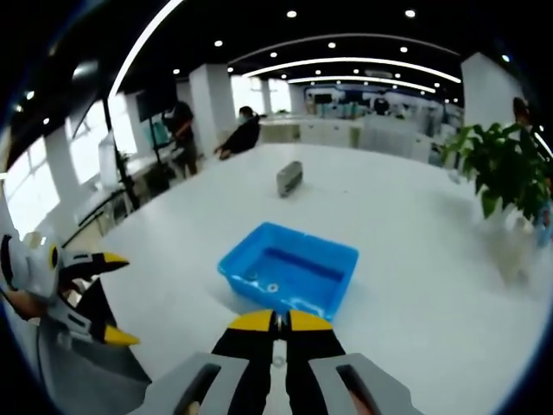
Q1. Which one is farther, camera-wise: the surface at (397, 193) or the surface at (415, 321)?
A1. surface at (397, 193)

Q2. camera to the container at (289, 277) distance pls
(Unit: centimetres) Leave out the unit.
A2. 28.1

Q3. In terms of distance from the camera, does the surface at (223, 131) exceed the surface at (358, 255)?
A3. yes

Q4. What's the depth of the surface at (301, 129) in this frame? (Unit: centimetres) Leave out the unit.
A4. 234.6

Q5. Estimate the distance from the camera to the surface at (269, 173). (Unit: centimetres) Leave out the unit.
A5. 67.0

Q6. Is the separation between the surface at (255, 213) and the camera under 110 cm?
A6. yes

